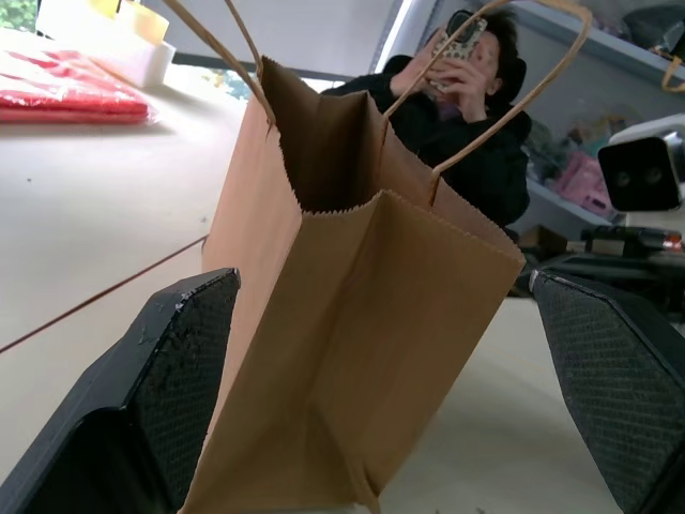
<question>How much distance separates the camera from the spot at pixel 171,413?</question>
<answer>~6.6 centimetres</answer>
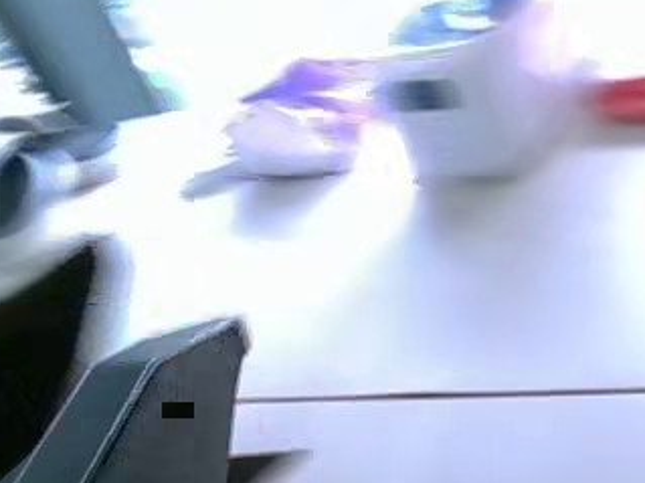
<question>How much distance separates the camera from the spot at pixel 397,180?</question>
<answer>~47.8 centimetres</answer>
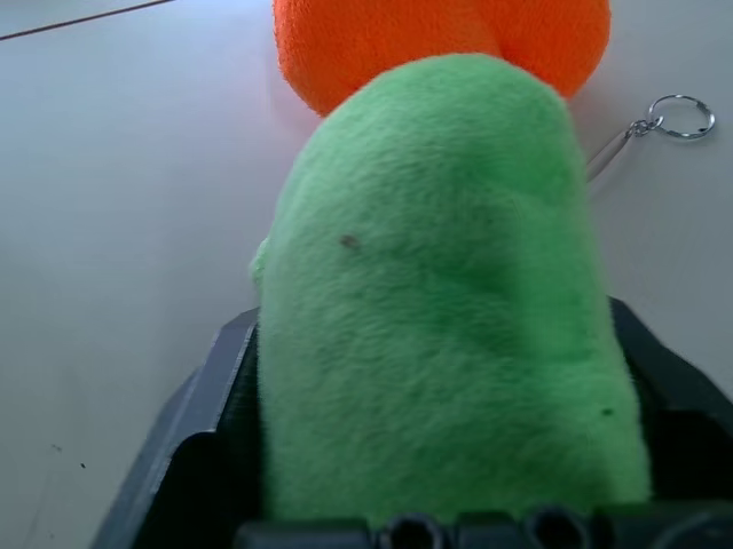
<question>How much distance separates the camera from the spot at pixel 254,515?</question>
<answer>~6.6 centimetres</answer>
